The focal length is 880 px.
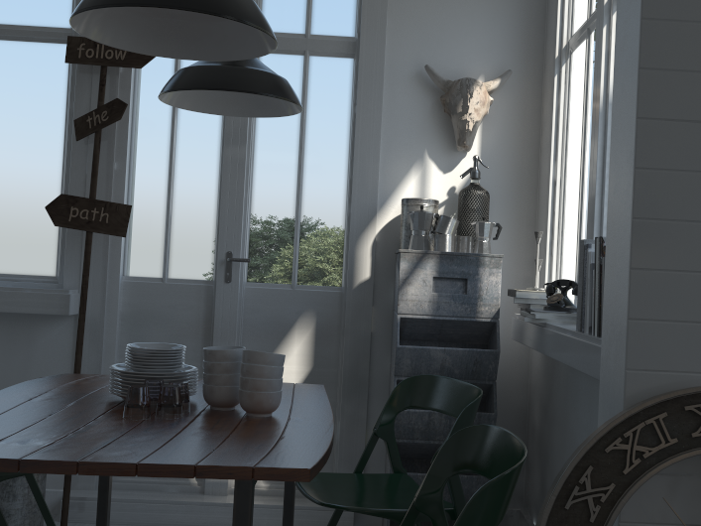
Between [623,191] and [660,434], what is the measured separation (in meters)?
0.73

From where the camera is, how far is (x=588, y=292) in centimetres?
315

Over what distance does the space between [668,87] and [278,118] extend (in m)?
2.80

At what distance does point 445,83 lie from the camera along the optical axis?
481cm

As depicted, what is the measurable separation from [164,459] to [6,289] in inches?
116

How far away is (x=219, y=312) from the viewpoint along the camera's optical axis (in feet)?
16.1

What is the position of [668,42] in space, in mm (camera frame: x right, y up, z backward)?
(942, 653, -2547)

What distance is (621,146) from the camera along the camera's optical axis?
2694 millimetres

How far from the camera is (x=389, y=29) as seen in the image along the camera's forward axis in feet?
16.1

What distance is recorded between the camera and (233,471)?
2.13m

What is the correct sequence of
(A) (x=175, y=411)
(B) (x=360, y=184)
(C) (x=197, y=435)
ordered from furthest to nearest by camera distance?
(A) (x=175, y=411) > (B) (x=360, y=184) > (C) (x=197, y=435)

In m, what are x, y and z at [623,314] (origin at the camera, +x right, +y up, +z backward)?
(0.81, -0.15, -2.59)

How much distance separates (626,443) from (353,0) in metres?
3.30

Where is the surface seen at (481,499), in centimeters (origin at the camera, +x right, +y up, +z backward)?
(29, -53, -197)

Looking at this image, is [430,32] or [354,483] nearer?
[354,483]

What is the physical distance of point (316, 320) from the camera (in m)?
4.96

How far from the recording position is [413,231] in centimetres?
456

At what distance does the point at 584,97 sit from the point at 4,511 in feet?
11.1

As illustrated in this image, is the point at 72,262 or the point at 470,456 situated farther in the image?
the point at 72,262

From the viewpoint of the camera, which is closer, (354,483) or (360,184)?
(354,483)

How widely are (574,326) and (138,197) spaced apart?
8.53ft

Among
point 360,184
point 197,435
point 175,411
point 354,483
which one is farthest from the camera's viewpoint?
point 175,411

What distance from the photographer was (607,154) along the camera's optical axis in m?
3.58
